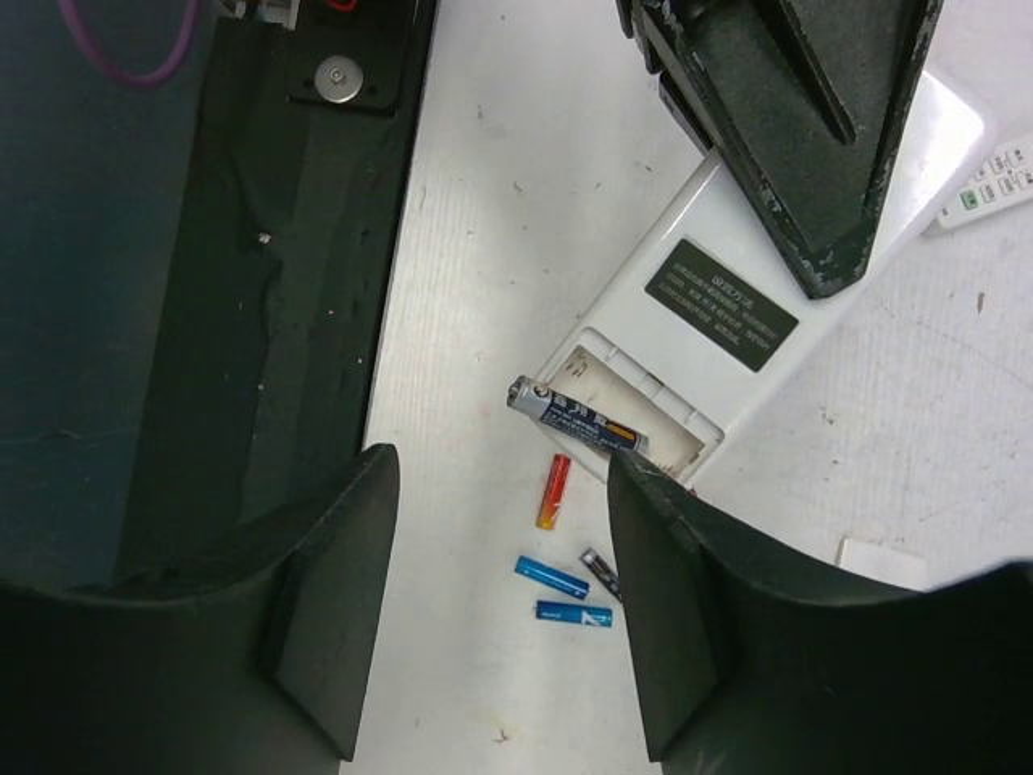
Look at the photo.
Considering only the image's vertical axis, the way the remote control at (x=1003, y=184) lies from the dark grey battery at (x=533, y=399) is up.
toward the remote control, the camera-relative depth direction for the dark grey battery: farther
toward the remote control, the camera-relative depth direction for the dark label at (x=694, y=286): farther
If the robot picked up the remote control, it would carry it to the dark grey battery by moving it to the left in the frame.
